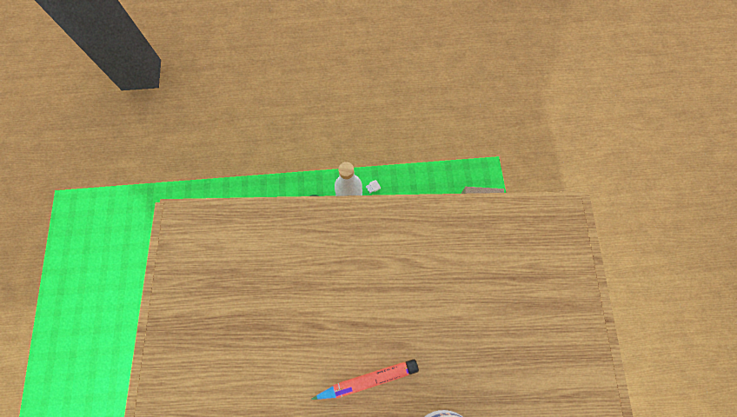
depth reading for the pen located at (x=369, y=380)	33.7 cm
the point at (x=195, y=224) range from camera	38.8 cm
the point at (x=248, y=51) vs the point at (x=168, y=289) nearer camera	The point at (x=168, y=289)
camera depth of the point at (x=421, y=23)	212.6 cm
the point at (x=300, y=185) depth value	106.2 cm
